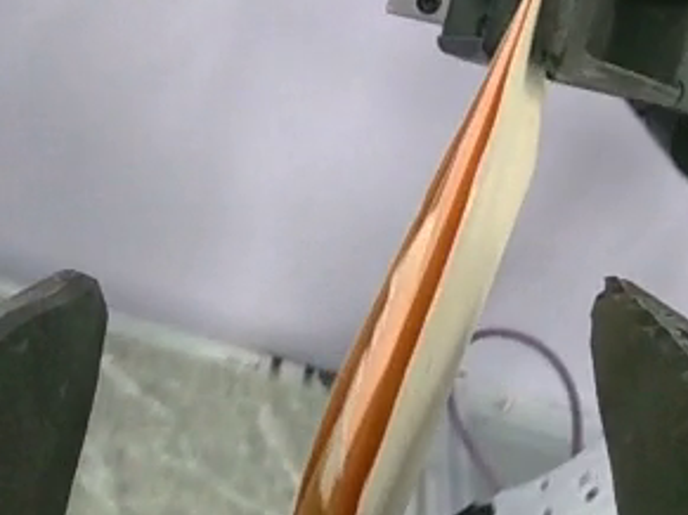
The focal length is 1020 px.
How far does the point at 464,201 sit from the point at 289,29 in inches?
24.33

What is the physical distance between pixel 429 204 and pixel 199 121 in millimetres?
665

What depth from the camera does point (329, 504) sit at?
112 millimetres

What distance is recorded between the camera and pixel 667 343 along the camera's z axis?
0.363 ft

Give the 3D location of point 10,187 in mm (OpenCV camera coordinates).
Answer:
(-262, -56, 814)

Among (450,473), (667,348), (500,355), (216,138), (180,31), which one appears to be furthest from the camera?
(500,355)

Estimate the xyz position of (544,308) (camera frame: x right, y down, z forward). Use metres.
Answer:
(0.174, 0.043, 0.883)

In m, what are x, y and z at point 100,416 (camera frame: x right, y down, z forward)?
(-0.177, 0.115, 0.764)

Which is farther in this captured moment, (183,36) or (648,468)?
(183,36)

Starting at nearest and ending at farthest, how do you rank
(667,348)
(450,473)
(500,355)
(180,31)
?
(667,348), (180,31), (450,473), (500,355)

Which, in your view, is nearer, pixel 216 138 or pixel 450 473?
pixel 216 138

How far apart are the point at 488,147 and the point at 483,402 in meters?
0.818

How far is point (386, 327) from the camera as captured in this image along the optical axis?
11.5 cm

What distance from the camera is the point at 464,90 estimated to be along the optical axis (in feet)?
2.447

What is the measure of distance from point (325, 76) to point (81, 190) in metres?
0.221

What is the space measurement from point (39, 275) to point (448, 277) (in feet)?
2.613

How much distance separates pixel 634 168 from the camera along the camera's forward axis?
2.588 feet

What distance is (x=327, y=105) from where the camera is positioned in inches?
29.81

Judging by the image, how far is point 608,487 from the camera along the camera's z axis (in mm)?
572

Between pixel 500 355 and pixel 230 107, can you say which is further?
pixel 500 355

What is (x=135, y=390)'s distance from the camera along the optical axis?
2.603ft

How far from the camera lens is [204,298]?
2.891 feet

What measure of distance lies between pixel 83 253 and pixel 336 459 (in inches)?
30.41
